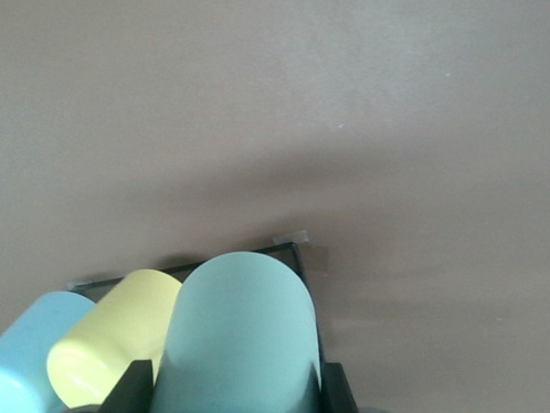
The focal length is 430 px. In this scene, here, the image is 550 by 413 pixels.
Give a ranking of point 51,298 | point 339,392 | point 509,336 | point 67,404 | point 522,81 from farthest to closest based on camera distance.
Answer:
point 509,336 → point 522,81 → point 51,298 → point 67,404 → point 339,392

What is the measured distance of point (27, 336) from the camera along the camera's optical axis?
0.866 feet

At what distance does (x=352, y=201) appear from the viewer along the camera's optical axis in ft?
1.196

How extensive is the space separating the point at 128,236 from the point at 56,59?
16.3cm

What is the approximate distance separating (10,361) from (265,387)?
7.64 inches

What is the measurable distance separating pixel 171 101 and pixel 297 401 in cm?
28.8

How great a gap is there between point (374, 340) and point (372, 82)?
22.8 cm

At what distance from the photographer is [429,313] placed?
0.380 meters

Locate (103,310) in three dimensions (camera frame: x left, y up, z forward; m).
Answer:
(0.104, -0.063, 0.253)

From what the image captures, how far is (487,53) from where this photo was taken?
33.0 centimetres

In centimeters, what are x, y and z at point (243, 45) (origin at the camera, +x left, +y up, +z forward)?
(2.5, 12.8, 34.5)

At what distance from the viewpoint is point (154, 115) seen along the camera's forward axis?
36.4 cm

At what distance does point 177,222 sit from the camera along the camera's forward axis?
384 millimetres

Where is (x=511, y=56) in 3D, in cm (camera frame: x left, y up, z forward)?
(-17.9, 11.3, 32.9)

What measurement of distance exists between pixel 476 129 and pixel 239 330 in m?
0.278

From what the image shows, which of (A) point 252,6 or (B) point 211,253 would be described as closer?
(A) point 252,6

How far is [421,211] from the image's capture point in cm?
36.1

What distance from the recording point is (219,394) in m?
0.127

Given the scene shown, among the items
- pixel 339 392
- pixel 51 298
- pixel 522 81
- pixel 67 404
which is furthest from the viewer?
pixel 522 81

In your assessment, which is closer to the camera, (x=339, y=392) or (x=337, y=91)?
(x=339, y=392)

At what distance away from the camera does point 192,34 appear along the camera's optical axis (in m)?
0.347

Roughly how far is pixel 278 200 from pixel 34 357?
0.702 ft

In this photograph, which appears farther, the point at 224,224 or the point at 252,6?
the point at 224,224
